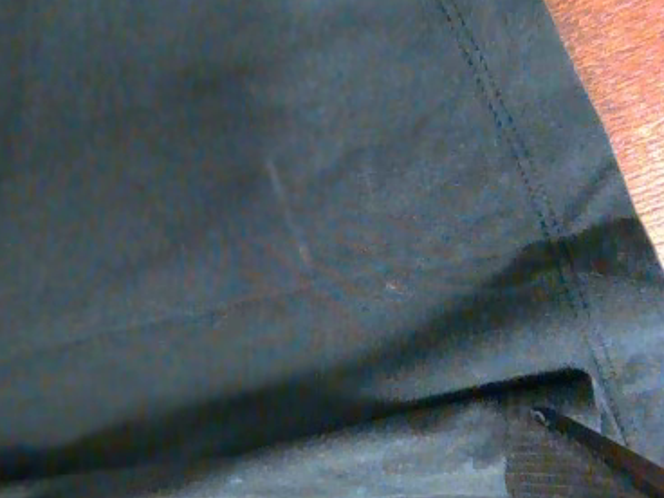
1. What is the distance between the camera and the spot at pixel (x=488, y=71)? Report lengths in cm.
Around 18.1 centimeters
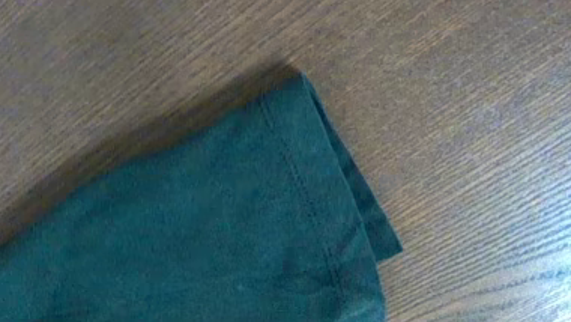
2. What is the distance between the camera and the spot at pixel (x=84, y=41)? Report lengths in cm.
Around 27.2 centimeters
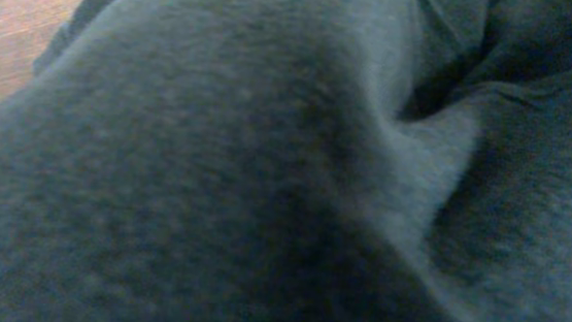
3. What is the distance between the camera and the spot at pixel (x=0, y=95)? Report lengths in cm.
Around 18.1 centimeters
